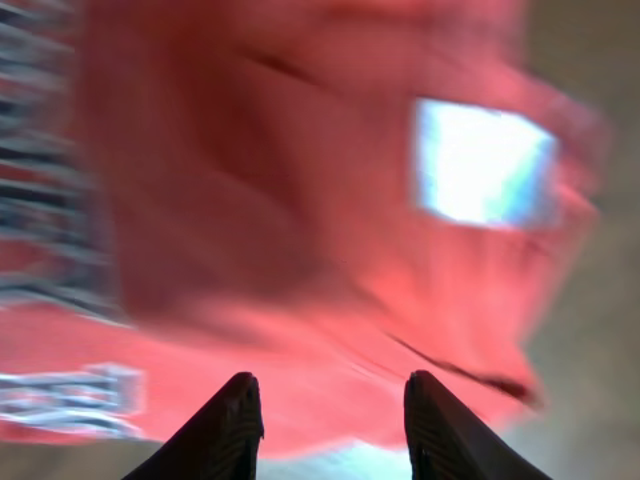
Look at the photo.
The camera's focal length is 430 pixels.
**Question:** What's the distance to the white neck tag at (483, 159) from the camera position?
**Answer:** Approx. 18.3 cm

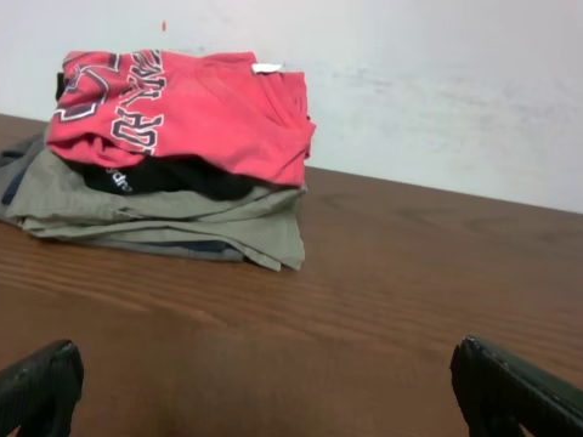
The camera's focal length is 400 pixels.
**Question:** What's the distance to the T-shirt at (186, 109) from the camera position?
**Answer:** Approx. 35.6 cm

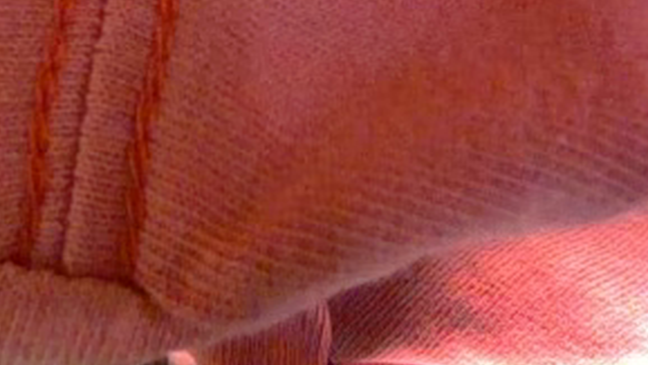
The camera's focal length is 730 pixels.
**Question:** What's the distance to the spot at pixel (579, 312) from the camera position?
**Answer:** Approx. 9.9 cm

